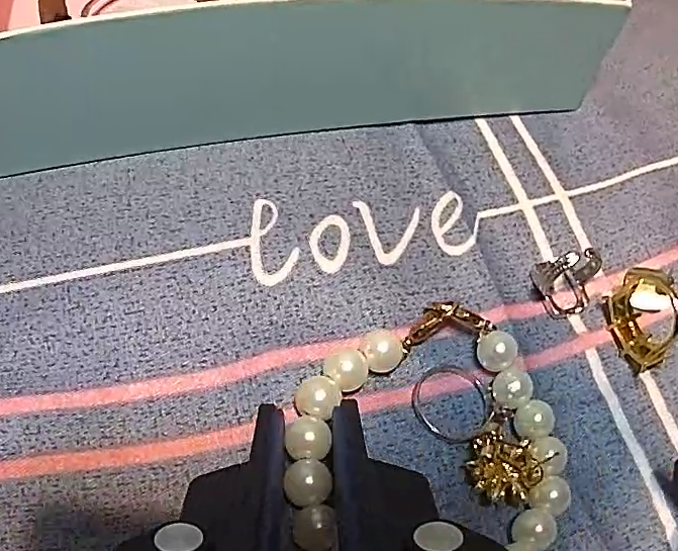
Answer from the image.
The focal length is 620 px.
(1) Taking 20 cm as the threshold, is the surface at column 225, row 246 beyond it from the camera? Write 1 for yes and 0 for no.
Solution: 0
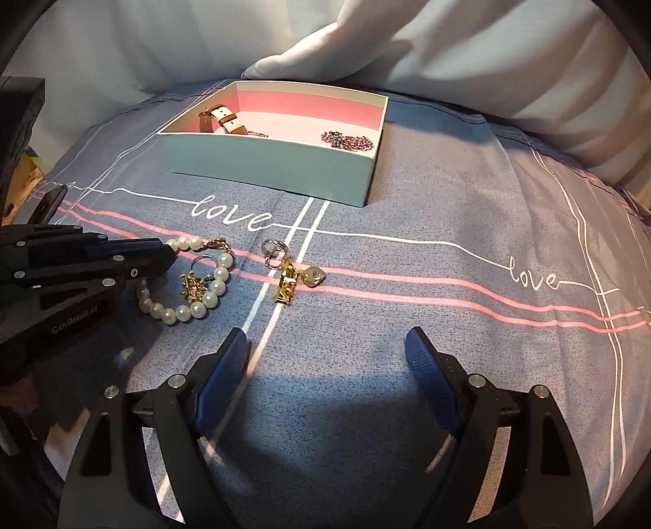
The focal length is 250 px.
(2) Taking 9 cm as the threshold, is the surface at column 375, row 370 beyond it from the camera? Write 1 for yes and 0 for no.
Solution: 1
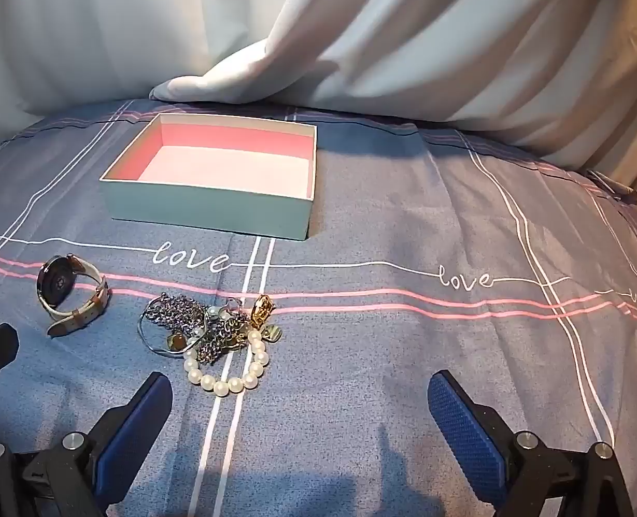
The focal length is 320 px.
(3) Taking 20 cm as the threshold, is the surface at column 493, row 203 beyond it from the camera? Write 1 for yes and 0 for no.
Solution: 1
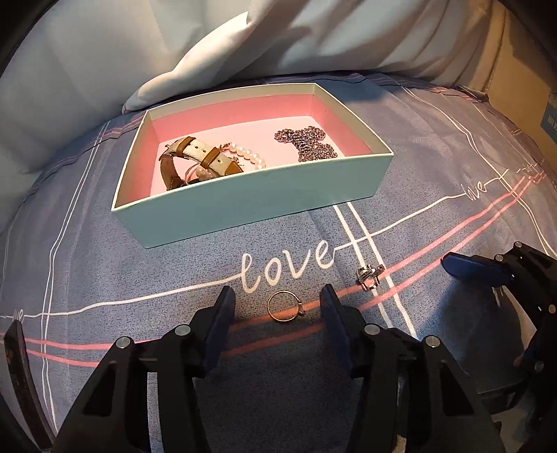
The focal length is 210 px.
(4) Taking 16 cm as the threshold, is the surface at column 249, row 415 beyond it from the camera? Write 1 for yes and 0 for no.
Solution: 0
